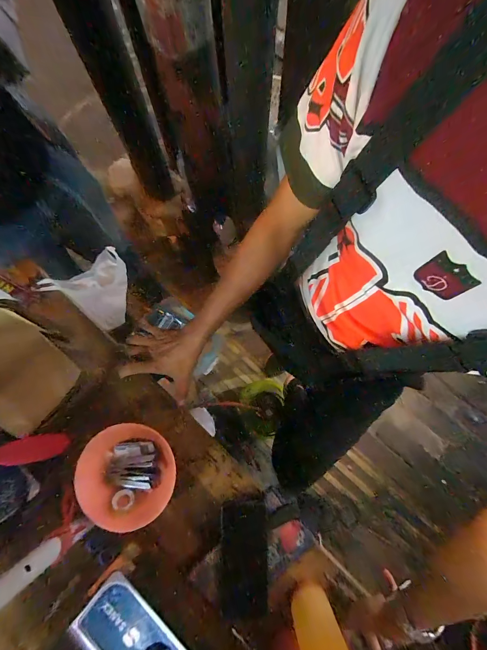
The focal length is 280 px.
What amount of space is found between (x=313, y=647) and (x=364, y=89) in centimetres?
66.4

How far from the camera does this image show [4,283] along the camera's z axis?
533mm

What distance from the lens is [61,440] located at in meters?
0.425

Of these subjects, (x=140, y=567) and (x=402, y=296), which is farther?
(x=140, y=567)

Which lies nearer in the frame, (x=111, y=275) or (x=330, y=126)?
(x=330, y=126)

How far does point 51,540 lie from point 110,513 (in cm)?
8.2

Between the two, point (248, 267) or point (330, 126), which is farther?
point (248, 267)

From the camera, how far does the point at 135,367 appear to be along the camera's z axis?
0.515 m

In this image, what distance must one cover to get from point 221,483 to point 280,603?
20.4 centimetres

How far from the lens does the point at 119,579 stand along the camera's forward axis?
1.505 feet

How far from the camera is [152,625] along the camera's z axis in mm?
439

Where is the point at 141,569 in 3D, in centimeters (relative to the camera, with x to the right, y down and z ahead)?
(-18.1, 43.4, 49.9)

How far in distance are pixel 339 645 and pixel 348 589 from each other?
0.100 m

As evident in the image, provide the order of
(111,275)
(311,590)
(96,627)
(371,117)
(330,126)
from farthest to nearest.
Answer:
1. (111,275)
2. (311,590)
3. (96,627)
4. (330,126)
5. (371,117)

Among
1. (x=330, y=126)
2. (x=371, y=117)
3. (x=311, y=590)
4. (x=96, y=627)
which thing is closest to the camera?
(x=371, y=117)

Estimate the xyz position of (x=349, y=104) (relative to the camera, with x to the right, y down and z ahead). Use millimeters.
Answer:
(91, -189, 241)

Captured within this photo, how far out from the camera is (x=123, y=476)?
1.688ft

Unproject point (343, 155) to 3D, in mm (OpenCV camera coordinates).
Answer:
(101, -170, 283)

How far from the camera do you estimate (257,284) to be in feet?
1.594

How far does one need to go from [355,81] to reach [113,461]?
0.630m

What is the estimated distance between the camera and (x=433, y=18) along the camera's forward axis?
184 mm

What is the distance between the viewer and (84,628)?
1.322ft

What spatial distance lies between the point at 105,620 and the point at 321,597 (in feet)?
1.110
